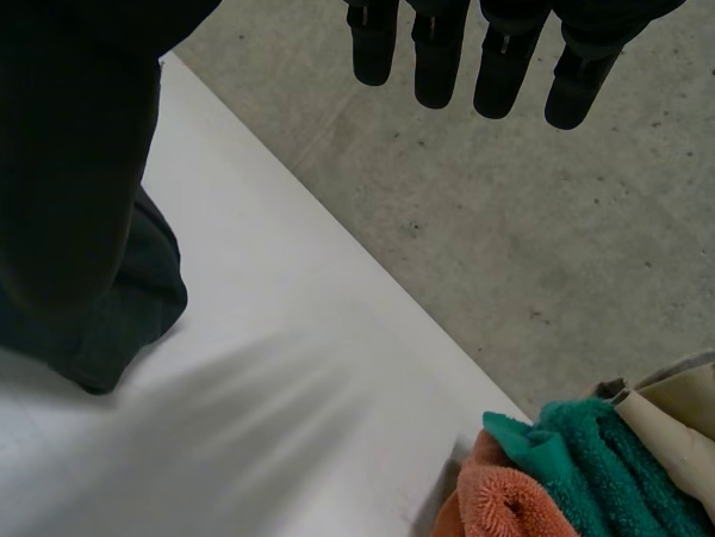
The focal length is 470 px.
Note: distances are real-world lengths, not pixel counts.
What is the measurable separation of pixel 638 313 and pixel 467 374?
0.738 ft

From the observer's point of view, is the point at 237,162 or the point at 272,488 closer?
the point at 272,488

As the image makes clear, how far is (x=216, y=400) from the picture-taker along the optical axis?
263mm

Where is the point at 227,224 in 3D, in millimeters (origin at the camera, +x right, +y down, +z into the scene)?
(-121, -40, 434)

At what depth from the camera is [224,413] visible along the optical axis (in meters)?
0.260

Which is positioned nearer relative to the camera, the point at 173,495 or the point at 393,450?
the point at 173,495

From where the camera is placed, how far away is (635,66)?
1.861 ft

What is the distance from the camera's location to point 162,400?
0.238m

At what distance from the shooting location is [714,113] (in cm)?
54.4

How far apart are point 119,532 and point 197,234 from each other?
0.247 metres

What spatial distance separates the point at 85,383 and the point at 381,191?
0.537 meters

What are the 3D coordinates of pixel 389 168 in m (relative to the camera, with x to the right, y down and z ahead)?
(0.046, -0.145, 0.687)

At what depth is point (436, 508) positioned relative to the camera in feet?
1.081

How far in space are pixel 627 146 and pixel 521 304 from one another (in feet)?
0.770

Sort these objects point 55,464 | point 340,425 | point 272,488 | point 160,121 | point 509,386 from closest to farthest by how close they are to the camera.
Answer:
1. point 55,464
2. point 272,488
3. point 340,425
4. point 160,121
5. point 509,386

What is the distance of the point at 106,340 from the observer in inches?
8.48

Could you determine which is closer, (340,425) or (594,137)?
(340,425)

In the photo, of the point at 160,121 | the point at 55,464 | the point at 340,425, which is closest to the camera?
the point at 55,464

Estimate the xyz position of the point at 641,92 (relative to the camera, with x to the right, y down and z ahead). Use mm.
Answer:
(341, -211, 567)

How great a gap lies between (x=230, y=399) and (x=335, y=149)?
0.513 metres

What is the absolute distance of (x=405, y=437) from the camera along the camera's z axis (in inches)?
14.71

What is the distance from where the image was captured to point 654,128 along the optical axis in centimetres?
56.6
